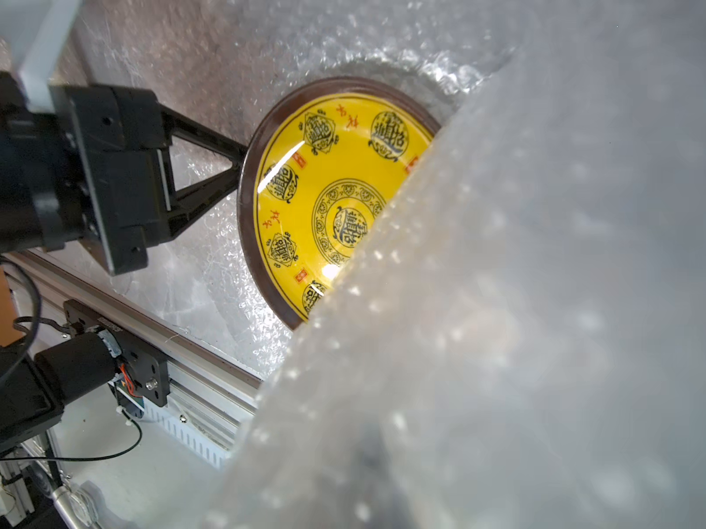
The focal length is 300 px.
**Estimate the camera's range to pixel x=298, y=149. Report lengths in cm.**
18 cm

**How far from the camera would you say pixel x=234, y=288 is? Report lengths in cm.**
26 cm

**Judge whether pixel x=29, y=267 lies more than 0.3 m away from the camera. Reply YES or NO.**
YES

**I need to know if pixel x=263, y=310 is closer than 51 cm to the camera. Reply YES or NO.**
YES

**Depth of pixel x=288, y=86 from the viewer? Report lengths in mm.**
185 mm

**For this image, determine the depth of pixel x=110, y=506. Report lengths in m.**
0.58 m

